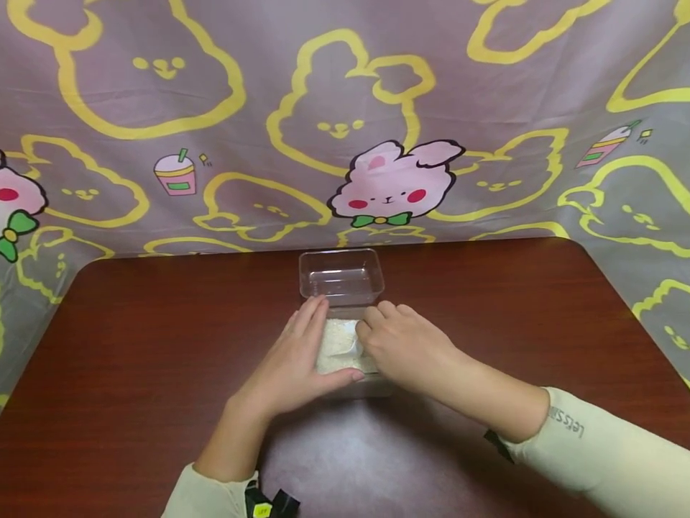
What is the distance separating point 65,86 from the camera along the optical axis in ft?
1.08

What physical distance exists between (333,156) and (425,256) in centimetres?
39.2

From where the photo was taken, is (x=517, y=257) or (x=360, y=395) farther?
(x=517, y=257)

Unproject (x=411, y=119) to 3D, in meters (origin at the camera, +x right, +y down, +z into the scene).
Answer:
(0.081, -0.193, 0.432)

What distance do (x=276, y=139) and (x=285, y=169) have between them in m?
0.06

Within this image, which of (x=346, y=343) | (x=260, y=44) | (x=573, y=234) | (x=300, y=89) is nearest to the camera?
(x=260, y=44)

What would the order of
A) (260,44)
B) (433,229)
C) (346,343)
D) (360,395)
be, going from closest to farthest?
(260,44)
(346,343)
(360,395)
(433,229)

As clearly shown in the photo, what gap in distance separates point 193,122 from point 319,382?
1.224 ft

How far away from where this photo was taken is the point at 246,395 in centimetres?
36.3

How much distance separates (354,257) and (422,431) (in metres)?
0.33

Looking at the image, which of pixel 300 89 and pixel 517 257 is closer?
pixel 300 89

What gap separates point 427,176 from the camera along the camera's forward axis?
517 millimetres

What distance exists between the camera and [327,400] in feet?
1.62

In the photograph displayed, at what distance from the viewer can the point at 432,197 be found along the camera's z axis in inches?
21.63

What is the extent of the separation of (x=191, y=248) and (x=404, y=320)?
0.47 meters

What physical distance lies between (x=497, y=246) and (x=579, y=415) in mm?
507

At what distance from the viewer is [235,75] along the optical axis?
34.0 centimetres

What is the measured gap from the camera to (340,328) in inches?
18.34

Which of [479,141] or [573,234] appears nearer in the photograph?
[479,141]

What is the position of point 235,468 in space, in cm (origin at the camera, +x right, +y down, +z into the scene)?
(-11.2, 23.9, 33.8)

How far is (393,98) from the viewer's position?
1.313 feet

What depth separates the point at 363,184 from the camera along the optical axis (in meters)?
0.49

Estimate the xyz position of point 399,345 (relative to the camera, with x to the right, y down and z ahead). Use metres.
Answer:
(0.055, 0.097, 0.353)
